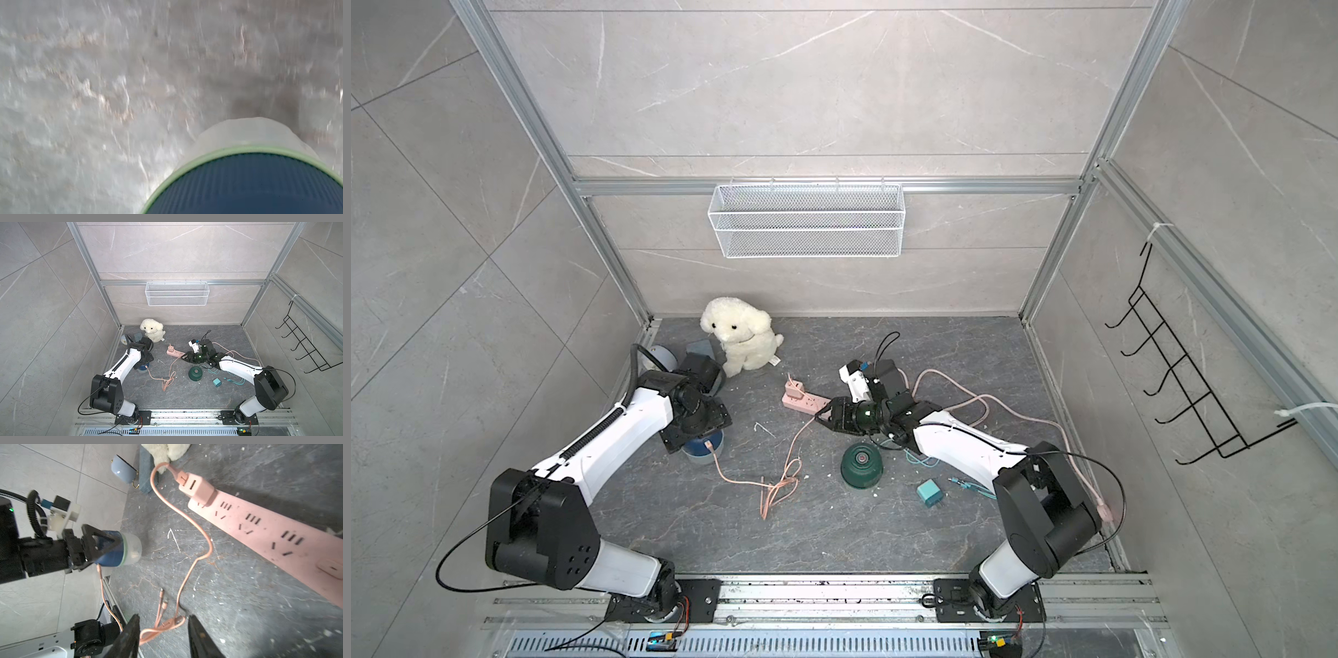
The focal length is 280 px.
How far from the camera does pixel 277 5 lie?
17.1 cm

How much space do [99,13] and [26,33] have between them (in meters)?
0.053

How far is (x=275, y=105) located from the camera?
17.6 centimetres

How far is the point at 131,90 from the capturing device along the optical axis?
0.688ft

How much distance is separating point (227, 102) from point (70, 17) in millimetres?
116

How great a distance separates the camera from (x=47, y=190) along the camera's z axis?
239mm

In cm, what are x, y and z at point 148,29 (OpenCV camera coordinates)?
(-1.2, -4.7, 20.2)

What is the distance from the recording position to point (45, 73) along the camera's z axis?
23.0 cm

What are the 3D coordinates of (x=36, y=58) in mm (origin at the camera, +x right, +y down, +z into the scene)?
(-86, -29, 231)

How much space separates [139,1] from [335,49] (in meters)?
0.130

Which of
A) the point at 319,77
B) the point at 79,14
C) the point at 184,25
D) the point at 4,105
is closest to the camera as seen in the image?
the point at 319,77

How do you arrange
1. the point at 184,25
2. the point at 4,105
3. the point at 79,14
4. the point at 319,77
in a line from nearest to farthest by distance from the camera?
the point at 319,77
the point at 184,25
the point at 79,14
the point at 4,105

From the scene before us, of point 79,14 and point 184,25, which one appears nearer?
point 184,25

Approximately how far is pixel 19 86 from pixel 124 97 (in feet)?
0.244

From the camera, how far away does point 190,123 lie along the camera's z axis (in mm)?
198

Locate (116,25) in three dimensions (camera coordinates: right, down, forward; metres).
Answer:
(-0.032, -0.050, 0.209)

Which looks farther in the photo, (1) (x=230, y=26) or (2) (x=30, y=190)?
(2) (x=30, y=190)

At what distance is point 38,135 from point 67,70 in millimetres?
50

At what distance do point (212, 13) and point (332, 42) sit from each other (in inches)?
3.11

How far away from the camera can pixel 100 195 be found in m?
0.225

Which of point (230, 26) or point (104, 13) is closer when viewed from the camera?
point (230, 26)

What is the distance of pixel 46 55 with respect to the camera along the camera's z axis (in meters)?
0.228

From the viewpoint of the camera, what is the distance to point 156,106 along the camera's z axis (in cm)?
20.5
